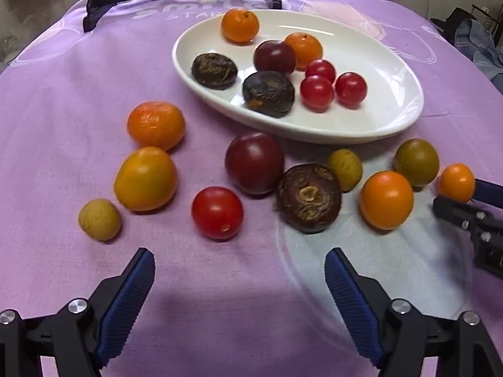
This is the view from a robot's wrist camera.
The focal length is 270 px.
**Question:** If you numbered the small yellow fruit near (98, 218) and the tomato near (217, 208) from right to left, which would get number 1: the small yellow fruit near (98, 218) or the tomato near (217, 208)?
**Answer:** the tomato

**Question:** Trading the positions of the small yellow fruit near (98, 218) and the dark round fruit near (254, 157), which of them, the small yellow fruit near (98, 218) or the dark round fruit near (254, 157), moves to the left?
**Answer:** the dark round fruit

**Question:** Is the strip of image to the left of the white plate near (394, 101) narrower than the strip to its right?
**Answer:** no

